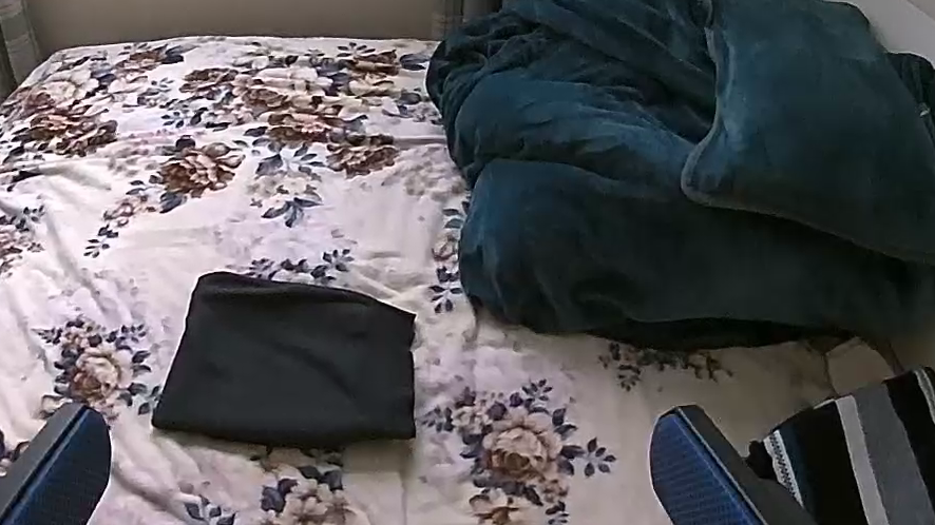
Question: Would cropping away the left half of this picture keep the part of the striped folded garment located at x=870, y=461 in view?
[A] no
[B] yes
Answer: [B]

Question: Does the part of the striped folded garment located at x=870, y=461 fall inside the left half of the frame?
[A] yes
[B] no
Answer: [B]

